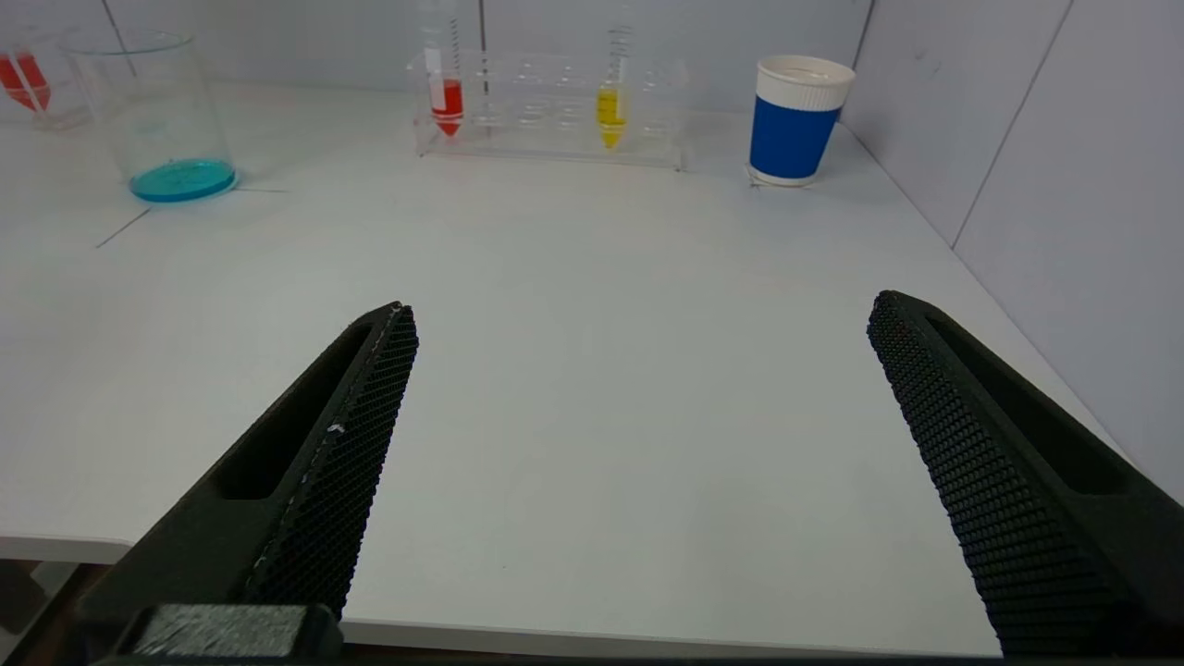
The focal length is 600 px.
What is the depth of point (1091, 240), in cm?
31.6
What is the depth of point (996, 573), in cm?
8.2
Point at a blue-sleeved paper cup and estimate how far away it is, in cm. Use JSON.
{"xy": [803, 84], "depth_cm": 45.6}
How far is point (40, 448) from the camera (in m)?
0.259
